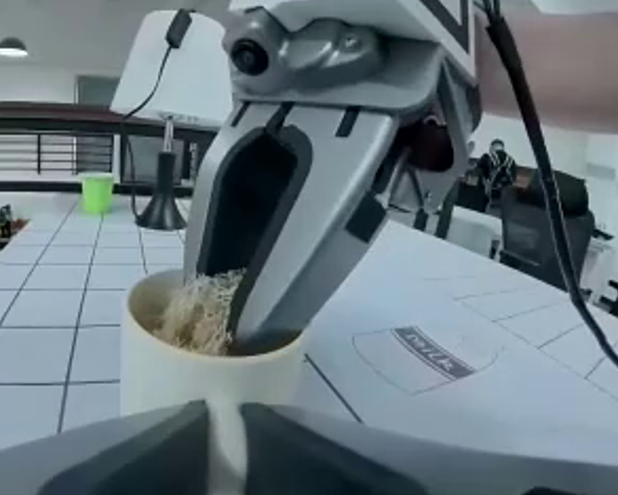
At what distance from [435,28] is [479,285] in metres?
0.570

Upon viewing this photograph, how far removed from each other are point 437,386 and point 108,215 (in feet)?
1.972

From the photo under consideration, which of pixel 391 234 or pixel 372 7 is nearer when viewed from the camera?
pixel 372 7

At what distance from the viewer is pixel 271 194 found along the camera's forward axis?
163mm

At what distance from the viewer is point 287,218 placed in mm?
118

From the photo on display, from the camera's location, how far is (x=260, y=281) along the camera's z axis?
0.382 feet

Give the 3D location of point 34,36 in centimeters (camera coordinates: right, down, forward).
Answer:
(-457.1, -388.9, 365.3)

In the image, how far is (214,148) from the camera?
0.515 feet

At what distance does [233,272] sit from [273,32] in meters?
0.110

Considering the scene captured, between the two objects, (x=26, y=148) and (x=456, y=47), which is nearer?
(x=456, y=47)

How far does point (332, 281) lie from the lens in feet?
0.404

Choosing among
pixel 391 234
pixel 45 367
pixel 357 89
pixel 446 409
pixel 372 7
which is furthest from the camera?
pixel 391 234

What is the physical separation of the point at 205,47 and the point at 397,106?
0.461 meters

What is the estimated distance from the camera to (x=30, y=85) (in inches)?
158.14

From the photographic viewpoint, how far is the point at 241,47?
0.121 m

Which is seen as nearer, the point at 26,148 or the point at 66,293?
the point at 66,293

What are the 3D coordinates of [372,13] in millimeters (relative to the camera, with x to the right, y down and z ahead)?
(25, -77, 96)

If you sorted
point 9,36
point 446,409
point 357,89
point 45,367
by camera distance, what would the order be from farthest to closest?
1. point 9,36
2. point 446,409
3. point 45,367
4. point 357,89

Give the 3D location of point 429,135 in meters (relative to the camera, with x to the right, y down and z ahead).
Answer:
(0.058, -0.052, 0.149)

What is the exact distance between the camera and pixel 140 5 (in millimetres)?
4394

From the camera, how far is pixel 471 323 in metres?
0.410

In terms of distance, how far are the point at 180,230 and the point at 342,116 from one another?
1.614ft

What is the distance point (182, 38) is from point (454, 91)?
44.5 cm
